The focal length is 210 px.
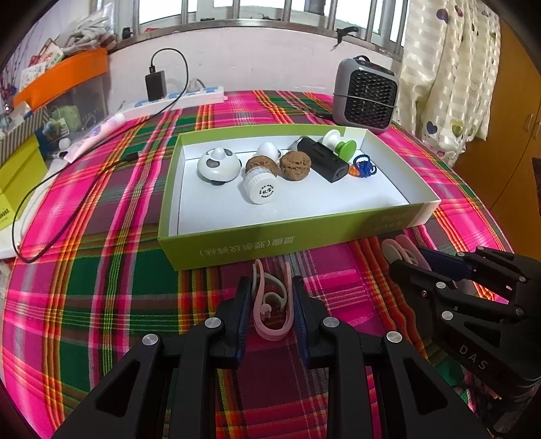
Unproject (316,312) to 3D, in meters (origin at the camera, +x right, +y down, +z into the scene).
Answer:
(0.020, 0.037, 0.085)

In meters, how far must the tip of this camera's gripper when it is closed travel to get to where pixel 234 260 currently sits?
0.028

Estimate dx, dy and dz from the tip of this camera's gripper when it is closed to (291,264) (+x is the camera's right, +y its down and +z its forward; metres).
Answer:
(0.015, -0.010, 0.013)

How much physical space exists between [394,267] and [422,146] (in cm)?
39.5

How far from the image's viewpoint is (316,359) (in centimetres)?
6.4

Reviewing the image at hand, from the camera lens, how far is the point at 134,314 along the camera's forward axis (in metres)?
0.109

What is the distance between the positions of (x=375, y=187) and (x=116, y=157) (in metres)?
0.346

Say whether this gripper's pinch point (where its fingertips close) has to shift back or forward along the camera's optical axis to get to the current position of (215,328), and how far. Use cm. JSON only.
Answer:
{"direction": "back", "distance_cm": 5.8}

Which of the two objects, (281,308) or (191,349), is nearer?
(191,349)

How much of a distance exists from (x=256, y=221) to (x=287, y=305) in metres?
0.073

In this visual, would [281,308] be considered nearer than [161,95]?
Yes

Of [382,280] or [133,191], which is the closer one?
[382,280]

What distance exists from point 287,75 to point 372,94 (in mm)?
339

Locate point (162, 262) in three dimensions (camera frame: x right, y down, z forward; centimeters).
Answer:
(-7.8, 2.4, 13.6)

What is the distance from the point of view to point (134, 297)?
0.116 m

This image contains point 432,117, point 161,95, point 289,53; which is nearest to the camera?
point 161,95

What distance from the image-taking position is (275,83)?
1.635 feet

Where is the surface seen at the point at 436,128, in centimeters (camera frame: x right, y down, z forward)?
(60.3, -36.9, 51.1)

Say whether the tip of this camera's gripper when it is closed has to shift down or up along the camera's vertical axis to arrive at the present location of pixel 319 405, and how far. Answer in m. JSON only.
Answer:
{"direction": "down", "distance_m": 0.064}

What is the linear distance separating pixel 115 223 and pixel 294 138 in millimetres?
214

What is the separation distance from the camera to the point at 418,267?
0.116m

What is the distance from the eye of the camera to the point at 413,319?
117 mm

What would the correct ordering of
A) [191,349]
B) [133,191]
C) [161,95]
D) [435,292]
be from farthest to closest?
[161,95]
[133,191]
[435,292]
[191,349]

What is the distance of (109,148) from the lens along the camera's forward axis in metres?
0.247

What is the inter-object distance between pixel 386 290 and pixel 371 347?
0.272ft

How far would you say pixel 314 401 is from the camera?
85 mm

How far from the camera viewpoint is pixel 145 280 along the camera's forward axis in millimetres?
125
